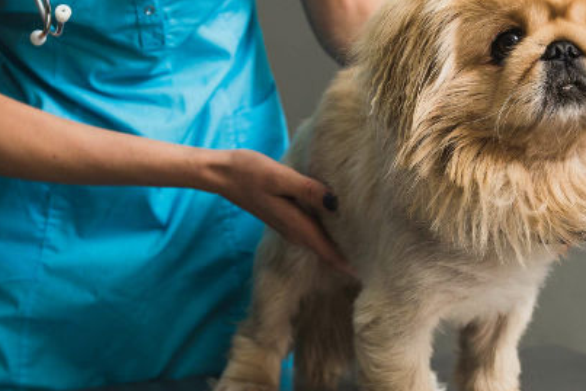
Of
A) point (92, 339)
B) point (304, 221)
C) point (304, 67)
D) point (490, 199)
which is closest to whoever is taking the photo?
point (490, 199)

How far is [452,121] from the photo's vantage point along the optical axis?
2.94ft

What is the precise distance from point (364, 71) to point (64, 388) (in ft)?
2.32

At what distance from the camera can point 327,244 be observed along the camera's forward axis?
111 cm

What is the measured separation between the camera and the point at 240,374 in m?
1.21

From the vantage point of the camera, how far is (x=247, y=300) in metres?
1.41

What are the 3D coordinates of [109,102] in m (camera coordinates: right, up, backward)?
(-0.25, 0.13, -1.29)

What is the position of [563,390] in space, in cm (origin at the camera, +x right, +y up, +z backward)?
(38, -27, -128)

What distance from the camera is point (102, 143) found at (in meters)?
1.14

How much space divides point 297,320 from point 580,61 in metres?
0.61

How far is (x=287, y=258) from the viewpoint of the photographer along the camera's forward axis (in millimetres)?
1209

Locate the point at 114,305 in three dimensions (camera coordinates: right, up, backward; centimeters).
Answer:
(-26, -16, -135)

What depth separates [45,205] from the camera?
1.32 m

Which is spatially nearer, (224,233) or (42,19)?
(42,19)

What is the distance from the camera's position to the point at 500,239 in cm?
91

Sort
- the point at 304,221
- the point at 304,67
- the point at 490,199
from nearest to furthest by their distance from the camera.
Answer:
the point at 490,199
the point at 304,221
the point at 304,67

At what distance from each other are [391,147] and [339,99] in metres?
0.24

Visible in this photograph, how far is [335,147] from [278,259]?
18 cm

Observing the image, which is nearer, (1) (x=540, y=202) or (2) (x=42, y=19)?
(1) (x=540, y=202)

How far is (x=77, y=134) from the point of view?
1.14 m

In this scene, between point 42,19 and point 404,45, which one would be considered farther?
point 42,19

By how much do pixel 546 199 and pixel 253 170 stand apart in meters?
0.36

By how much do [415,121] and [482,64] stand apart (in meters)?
0.09
